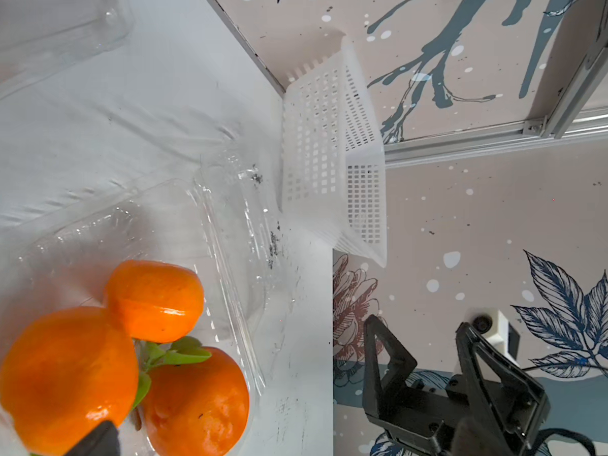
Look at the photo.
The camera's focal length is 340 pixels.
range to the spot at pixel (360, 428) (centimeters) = 70.3
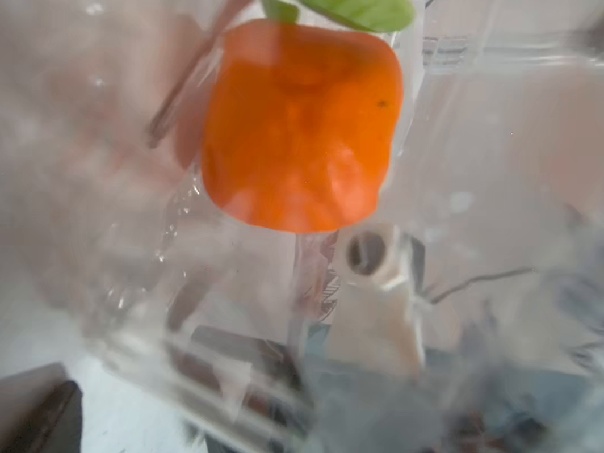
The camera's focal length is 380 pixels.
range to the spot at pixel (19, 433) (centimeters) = 7.4
